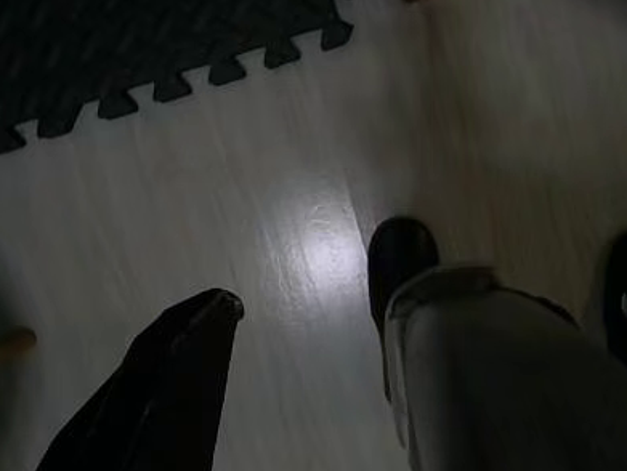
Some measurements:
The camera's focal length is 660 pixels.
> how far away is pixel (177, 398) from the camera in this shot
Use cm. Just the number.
8.4
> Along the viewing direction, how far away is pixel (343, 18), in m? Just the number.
0.611
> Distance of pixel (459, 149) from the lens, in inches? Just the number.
23.9
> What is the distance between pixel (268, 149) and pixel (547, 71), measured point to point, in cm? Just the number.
27.2
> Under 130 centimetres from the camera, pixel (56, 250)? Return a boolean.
true
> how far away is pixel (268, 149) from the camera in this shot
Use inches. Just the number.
25.1
